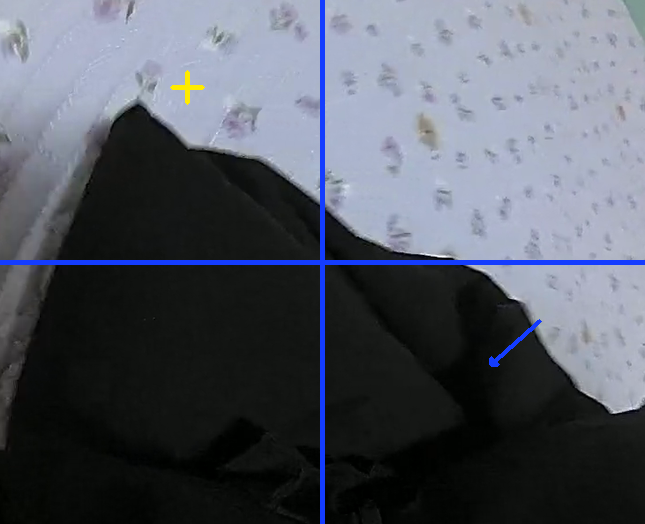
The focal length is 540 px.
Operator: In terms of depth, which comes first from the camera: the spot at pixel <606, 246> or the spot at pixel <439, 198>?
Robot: The spot at pixel <439, 198>.
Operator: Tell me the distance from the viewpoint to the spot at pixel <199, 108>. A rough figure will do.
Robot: Around 0.17 m.
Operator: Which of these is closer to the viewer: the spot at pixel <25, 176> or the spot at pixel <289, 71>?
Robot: The spot at pixel <25, 176>.
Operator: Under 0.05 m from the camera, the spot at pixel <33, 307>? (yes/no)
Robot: No.
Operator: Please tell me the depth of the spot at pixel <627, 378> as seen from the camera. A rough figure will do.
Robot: Around 0.43 m.
